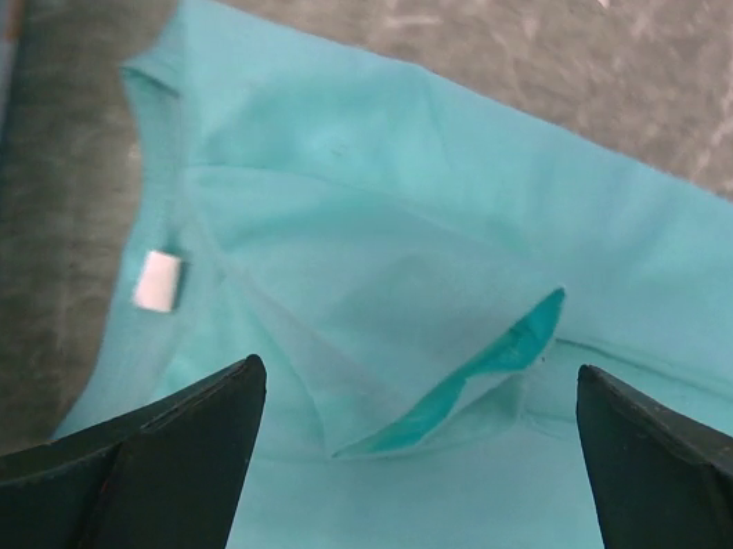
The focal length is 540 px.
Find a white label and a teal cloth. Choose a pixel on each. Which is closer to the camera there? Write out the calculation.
White label: pixel (158, 282), depth ≈ 23.8 cm
Teal cloth: pixel (484, 224), depth ≈ 28.3 cm
Comparison: 23.8 < 28.3
Answer: white label
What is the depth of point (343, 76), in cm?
24.6
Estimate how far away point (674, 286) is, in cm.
31.6
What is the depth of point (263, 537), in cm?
26.8
